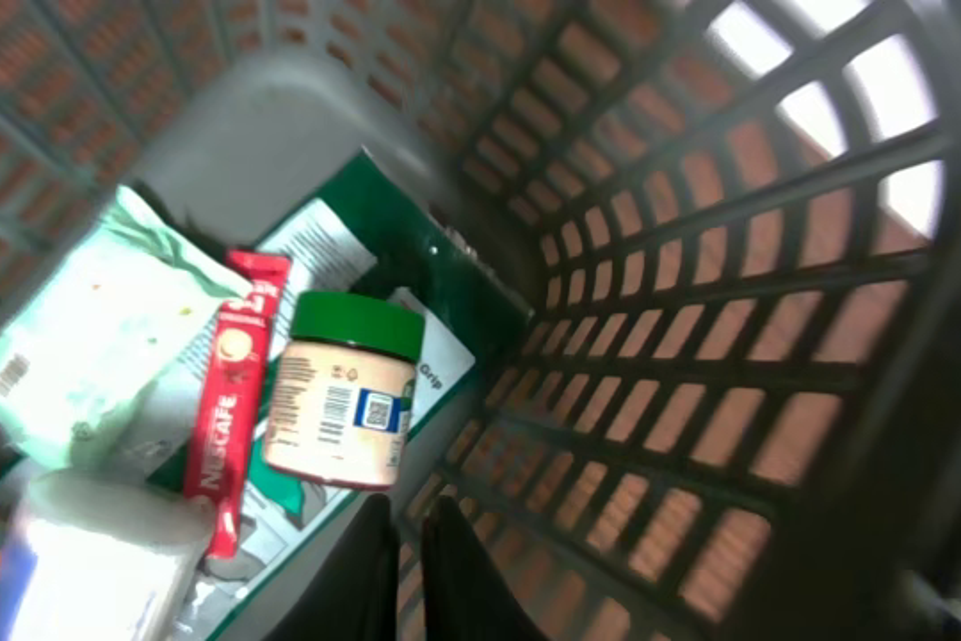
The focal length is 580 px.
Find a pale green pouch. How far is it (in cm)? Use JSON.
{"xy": [137, 291], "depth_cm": 28.6}
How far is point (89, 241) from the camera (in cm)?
29.0
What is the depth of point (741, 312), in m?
0.20
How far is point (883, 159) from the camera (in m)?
0.17
